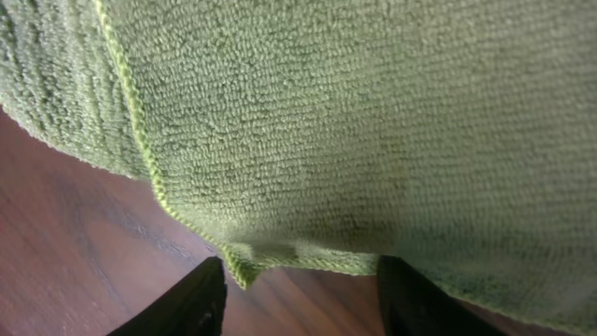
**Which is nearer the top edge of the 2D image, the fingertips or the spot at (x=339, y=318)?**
the fingertips

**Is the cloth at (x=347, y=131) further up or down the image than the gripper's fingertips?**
up

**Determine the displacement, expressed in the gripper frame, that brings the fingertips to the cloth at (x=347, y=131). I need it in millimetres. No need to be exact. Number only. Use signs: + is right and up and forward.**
(+12, +49, -3)

